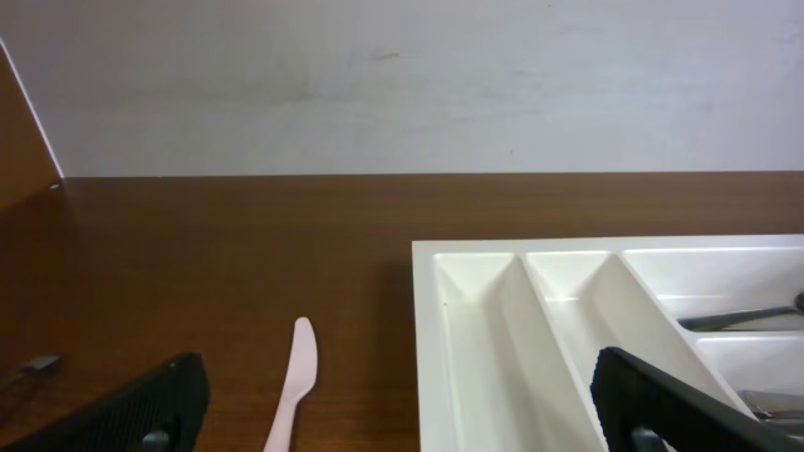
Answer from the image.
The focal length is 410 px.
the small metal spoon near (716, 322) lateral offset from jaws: 0.266 metres right
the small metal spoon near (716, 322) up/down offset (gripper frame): 0.151 metres down
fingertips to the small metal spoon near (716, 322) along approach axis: 0.202 metres
